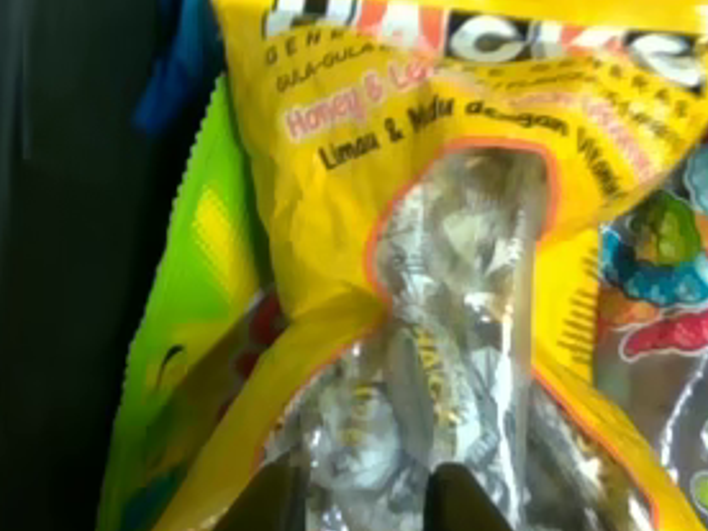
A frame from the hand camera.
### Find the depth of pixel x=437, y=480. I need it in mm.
89 millimeters.

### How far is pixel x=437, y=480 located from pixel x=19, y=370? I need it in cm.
10.7 centimeters.

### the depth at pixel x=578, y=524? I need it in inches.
5.3 inches.

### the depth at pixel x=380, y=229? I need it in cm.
15.4 centimeters.

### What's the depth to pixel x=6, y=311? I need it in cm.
16.2 centimeters.

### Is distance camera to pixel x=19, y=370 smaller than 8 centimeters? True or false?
False.

